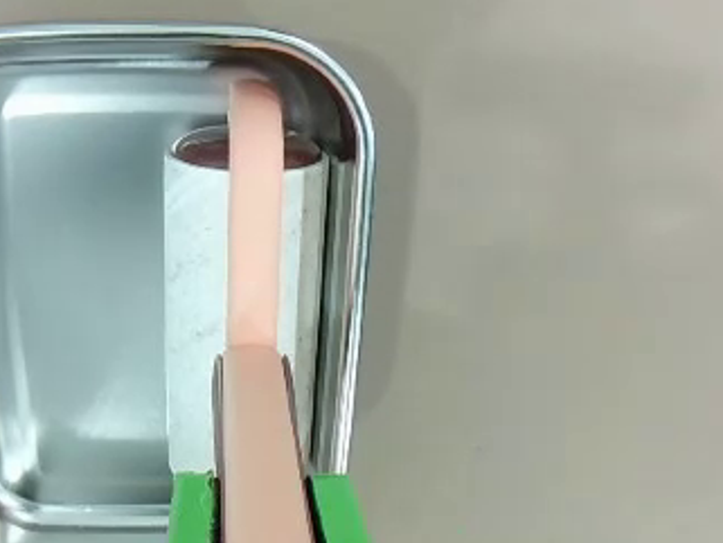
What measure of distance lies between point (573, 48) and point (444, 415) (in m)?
0.133

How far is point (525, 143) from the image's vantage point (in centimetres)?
25.6

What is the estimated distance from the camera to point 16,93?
220mm

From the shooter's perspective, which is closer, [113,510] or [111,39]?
[111,39]

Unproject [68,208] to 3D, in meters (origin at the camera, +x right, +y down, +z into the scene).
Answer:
(-0.089, -0.020, 0.236)

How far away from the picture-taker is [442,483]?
0.972ft

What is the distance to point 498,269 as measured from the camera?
0.885ft

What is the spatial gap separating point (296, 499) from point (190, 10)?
0.152m

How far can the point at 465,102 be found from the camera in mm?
248

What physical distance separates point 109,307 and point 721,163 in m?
0.216

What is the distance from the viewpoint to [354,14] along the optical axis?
9.16 inches

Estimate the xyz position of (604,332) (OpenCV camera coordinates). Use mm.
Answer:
(88, 21, 286)

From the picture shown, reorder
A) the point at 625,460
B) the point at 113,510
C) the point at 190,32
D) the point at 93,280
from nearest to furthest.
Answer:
1. the point at 190,32
2. the point at 93,280
3. the point at 113,510
4. the point at 625,460

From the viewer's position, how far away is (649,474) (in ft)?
1.033

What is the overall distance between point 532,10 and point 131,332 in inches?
6.41

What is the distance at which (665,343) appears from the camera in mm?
293

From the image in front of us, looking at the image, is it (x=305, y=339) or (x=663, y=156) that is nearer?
(x=305, y=339)
